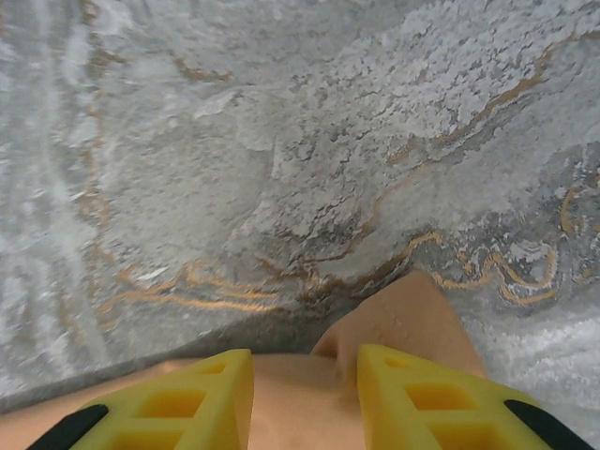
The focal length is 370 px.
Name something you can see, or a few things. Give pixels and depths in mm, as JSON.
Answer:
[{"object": "t-shirt", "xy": [412, 309], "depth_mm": 105}]

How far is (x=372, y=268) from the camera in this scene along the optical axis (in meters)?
0.115

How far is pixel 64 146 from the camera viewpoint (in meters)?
0.115

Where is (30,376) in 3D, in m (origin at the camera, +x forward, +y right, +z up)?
(0.129, -0.096, -0.054)

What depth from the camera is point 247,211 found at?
0.115m

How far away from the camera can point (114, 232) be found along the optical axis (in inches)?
4.67

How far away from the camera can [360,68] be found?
106mm

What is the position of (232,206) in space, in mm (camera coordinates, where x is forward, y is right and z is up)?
(115, -22, 6)

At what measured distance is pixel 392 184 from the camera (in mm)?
111

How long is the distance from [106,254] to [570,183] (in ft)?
0.480

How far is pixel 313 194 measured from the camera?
0.113 metres

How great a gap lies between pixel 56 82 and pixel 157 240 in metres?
0.057

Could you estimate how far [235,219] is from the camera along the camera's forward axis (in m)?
0.116

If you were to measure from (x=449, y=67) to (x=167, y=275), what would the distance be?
0.353 ft

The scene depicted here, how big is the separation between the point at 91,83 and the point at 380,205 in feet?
0.315
